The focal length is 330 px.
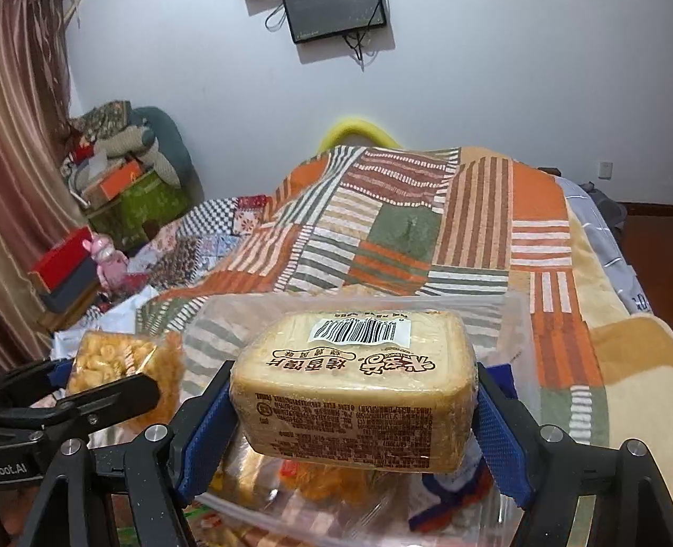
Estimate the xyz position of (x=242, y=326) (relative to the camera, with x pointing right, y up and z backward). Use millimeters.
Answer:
(-102, -56, -341)

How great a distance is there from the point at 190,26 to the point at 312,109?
0.78m

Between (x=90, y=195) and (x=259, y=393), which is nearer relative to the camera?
(x=259, y=393)

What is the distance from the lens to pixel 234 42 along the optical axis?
1.17m

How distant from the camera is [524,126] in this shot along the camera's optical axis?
1166 mm

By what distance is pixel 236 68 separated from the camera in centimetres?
124.9

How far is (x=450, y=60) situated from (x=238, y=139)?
41.37 inches

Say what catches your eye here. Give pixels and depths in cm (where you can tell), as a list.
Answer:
- barcode [361,331]: 10.5 cm
- bin [511,325]

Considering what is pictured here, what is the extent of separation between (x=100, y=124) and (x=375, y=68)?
1.50 metres

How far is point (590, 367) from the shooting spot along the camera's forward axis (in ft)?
0.62

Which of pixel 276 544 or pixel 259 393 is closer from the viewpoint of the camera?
pixel 259 393

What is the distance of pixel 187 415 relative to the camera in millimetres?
80

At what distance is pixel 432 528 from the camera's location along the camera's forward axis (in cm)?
13.8

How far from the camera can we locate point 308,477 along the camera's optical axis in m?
0.16

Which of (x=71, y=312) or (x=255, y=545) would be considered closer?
(x=255, y=545)

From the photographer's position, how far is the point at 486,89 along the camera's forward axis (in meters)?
1.12

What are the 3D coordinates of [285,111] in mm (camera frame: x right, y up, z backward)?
(-239, 744, -1359)

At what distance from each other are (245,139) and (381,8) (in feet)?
2.90
